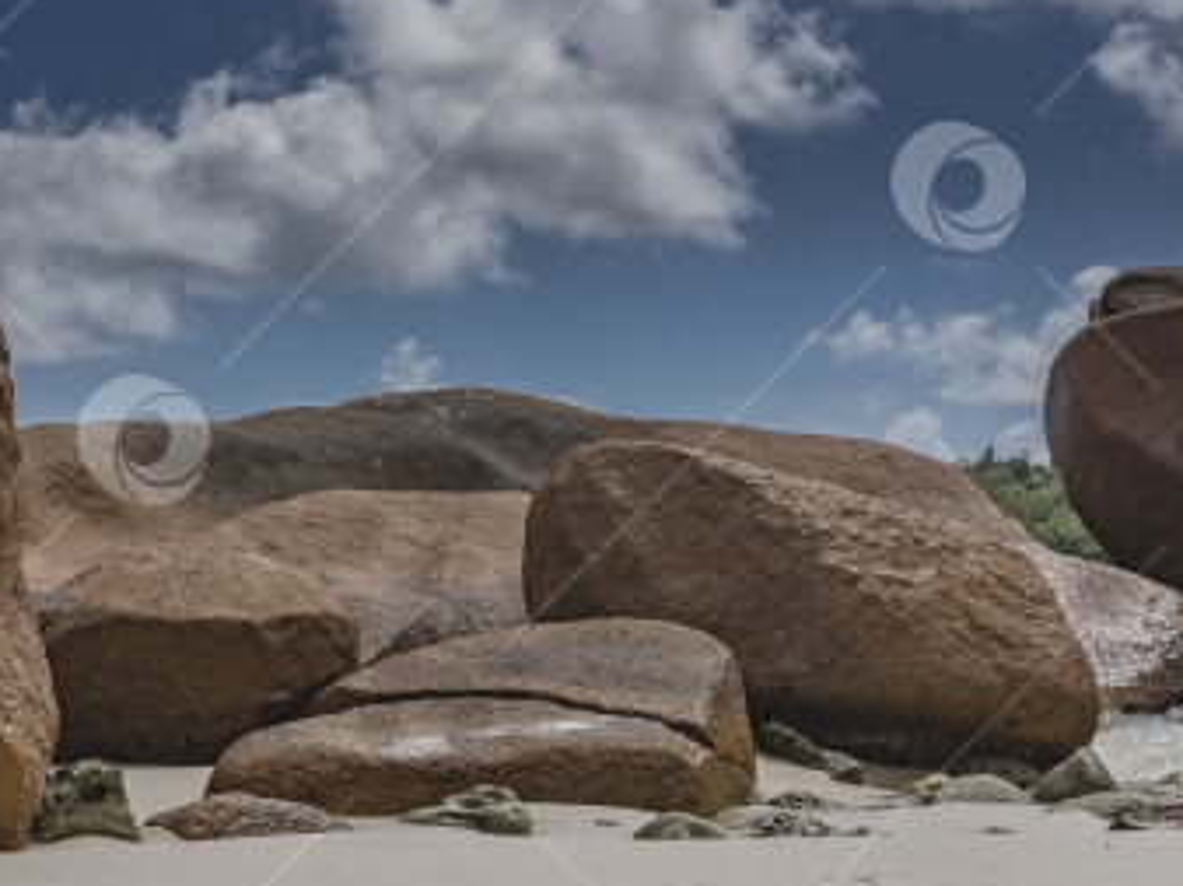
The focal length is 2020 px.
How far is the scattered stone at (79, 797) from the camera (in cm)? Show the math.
Edges: (31, 825), (140, 825)
Physical size: about 31.4 cm
Apparent size = 140 - 31 = 109 px
Depth = focal length * physical size / apparent size = 2020 * 31.4 / 109 = 581.9 cm
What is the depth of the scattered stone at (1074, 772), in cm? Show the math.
Edges: (1029, 790), (1111, 771)
Physical size: about 29.1 cm
Apparent size = sqrt((1111 - 1029)^2 + (790 - 771)^2) = 84 px
Depth = focal length * physical size / apparent size = 2020 * 29.1 / 84 = 699.8 cm
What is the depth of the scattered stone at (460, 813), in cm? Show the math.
Edges: (403, 813), (535, 831)
Physical size: about 39.3 cm
Apparent size = sqrt((535 - 403)^2 + (831 - 813)^2) = 133 px
Depth = focal length * physical size / apparent size = 2020 * 39.3 / 133 = 596.9 cm
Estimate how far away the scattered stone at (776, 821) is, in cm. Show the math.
Edges: (720, 822), (828, 821)
Physical size: about 31.2 cm
Apparent size = sqrt((828 - 720)^2 + (822 - 821)^2) = 108 px
Depth = focal length * physical size / apparent size = 2020 * 31.2 / 108 = 583.6 cm
